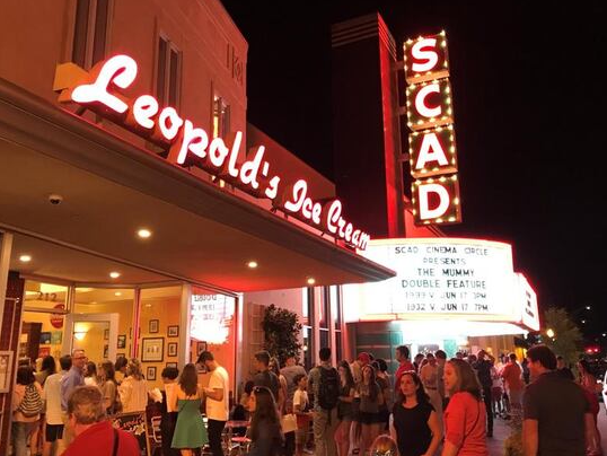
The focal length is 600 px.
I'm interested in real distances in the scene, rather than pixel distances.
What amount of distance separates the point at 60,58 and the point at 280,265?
5523mm

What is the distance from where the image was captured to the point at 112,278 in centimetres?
1287

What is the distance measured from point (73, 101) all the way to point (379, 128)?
17.7 metres

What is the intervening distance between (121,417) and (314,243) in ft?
14.1

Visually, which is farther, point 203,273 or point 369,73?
point 369,73

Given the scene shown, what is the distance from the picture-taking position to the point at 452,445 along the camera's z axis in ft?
15.8

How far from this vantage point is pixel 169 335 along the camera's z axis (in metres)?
14.2

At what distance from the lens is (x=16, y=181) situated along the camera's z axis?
21.6ft

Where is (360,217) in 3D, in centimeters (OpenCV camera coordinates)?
(215, -40, 2257)

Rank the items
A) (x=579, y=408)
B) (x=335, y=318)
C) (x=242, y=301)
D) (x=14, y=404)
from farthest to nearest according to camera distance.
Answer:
(x=335, y=318) > (x=242, y=301) > (x=14, y=404) > (x=579, y=408)

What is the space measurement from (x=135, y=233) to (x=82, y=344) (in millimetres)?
5236

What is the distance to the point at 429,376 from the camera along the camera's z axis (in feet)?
38.0

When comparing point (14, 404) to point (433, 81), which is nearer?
point (14, 404)

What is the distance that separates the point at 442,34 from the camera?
75.1 ft

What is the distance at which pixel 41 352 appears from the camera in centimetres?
1393

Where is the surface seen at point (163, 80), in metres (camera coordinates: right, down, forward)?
(-2.69, -2.82, 11.44)

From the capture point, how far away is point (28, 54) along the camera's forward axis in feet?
25.3

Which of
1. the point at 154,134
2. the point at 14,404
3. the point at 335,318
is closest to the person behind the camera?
the point at 154,134

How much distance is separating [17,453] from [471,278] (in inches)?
561

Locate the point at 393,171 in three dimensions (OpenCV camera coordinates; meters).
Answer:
(3.51, -2.23, 23.43)

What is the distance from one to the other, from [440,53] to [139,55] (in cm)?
1508

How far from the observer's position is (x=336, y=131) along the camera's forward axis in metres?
24.7

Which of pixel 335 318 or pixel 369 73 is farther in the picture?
pixel 369 73
